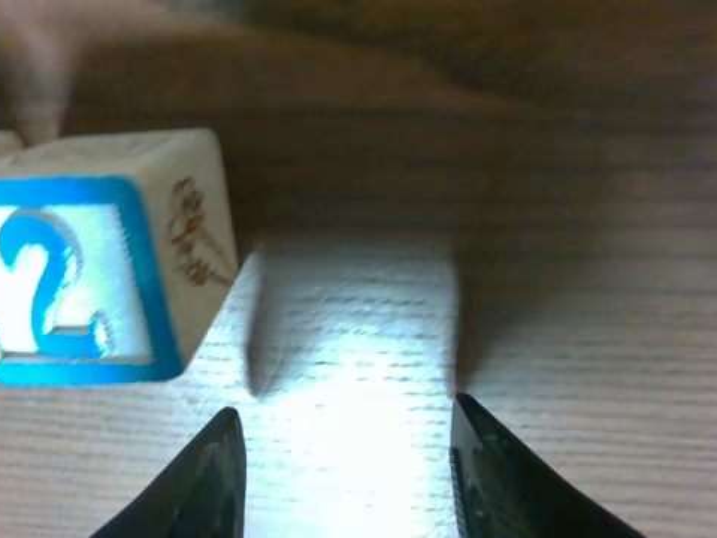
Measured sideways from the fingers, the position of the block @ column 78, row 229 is 3.0 cm to the left.
